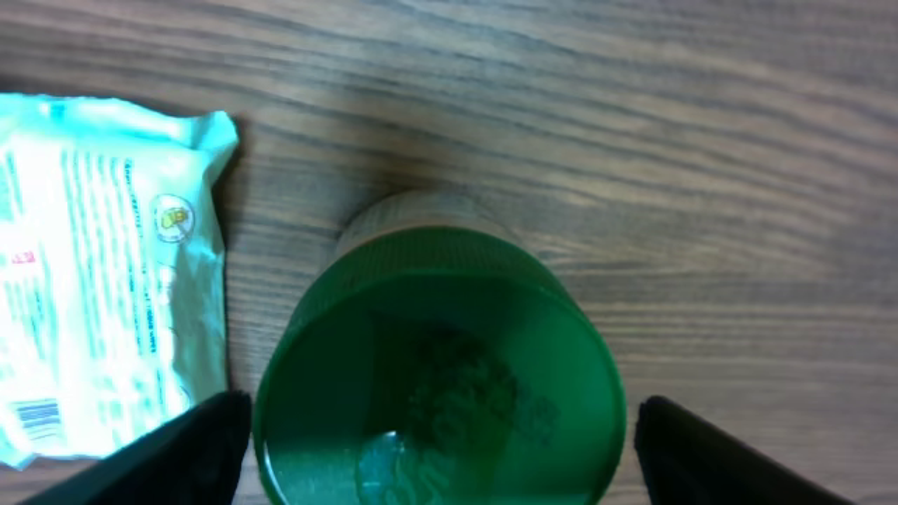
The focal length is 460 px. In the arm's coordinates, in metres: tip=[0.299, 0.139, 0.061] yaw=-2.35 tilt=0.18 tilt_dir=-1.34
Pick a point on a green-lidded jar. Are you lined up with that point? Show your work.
Green-lidded jar: at (441, 399)
Spot straight below the gripper: (444, 417)
Gap right in the image: about -0.001 m
Gap up in the image: about 0.014 m
Image right, in the arm's axes = (cos(yaw), sin(yaw)) = (cos(-2.35), sin(-2.35)) = (-0.703, -0.711)
Image up, in the arm's axes = (-sin(yaw), cos(yaw)) = (0.711, -0.703)
Move = gap right * image right + gap up * image up = -0.001 * (-0.703, -0.711) + 0.014 * (0.711, -0.703) = (0.011, -0.009) m
New position = tip + move = (0.299, 0.139) + (0.011, -0.009) = (0.310, 0.130) m
Distance to move = sqrt(0.011^2 + (-0.009)^2) = 0.014 m
Lined up (within 0.02 m)? 0.014 < 0.02, so yes
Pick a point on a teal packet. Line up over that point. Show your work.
Teal packet: at (114, 345)
Spot straight below the gripper: (444, 417)
Gap right in the image: about -0.093 m
Gap up in the image: about -0.003 m
Image right, in the arm's axes = (cos(yaw), sin(yaw)) = (cos(-2.35), sin(-2.35)) = (-0.703, -0.711)
Image up, in the arm's axes = (-sin(yaw), cos(yaw)) = (0.711, -0.703)
Move = gap right * image right + gap up * image up = -0.093 * (-0.703, -0.711) + (-0.003) * (0.711, -0.703) = (0.063, 0.068) m
New position = tip + move = (0.299, 0.139) + (0.063, 0.068) = (0.362, 0.207) m
Distance to move = sqrt(0.063^2 + 0.068^2) = 0.093 m
Lined up before moving (within 0.02 m)? 0.093 >= 0.02, so no
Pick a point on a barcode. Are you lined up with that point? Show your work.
Barcode: at (38, 413)
Spot straight below the gripper: (444, 417)
Gap right in the image: about -0.120 m
Gap up in the image: about -0.026 m
Image right, in the arm's axes = (cos(yaw), sin(yaw)) = (cos(-2.35), sin(-2.35)) = (-0.703, -0.711)
Image up, in the arm's axes = (-sin(yaw), cos(yaw)) = (0.711, -0.703)
Move = gap right * image right + gap up * image up = -0.120 * (-0.703, -0.711) + (-0.026) * (0.711, -0.703) = (0.066, 0.104) m
New position = tip + move = (0.299, 0.139) + (0.066, 0.104) = (0.365, 0.243) m
Distance to move = sqrt(0.066^2 + 0.104^2) = 0.123 m
Lined up (within 0.02 m)? 0.123 >= 0.02, so no
